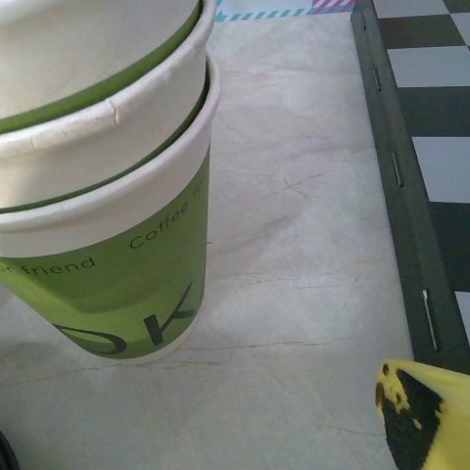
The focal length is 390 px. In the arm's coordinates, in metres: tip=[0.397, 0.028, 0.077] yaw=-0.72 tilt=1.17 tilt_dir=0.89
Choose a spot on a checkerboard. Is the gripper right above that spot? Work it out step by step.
Checkerboard: at (428, 51)
Spot straight below the gripper: (203, 445)
Gap right in the picture ≈ 0.137 m
Gap up in the picture ≈ 0.181 m
Picture right, in the arm's axes = (cos(yaw), sin(yaw)) = (cos(-0.72), sin(-0.72)) = (0.752, -0.659)
Picture up, in the arm's axes = (-sin(yaw), cos(yaw)) = (0.659, 0.752)
Move = gap right · picture right + gap up · picture up = 0.137 · (0.752, -0.659) + 0.181 · (0.659, 0.752) = (0.222, 0.046) m
New position = tip + move = (0.397, 0.028) + (0.222, 0.046) = (0.619, 0.074) m
Distance to move = √(0.222² + 0.046²) = 0.227 m
Lined up (within 0.02 m)? 0.227 ≥ 0.02, so no
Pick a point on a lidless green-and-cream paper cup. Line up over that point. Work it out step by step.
Lidless green-and-cream paper cup: at (108, 261)
Spot straight below the gripper: (203, 445)
Gap right in the picture ≈ -0.016 m
Gap up in the picture ≈ 0.021 m
Picture right, in the arm's axes = (cos(yaw), sin(yaw)) = (cos(-0.72), sin(-0.72)) = (0.752, -0.659)
Picture up, in the arm's axes = (-sin(yaw), cos(yaw)) = (0.659, 0.752)
Move = gap right · picture right + gap up · picture up = -0.016 · (0.752, -0.659) + 0.021 · (0.659, 0.752) = (0.002, 0.026) m
New position = tip + move = (0.397, 0.028) + (0.002, 0.026) = (0.399, 0.054) m
Distance to move = √(0.002² + 0.026²) = 0.026 m
Lined up already (within 0.02 m)? 0.026 ≥ 0.02, so no
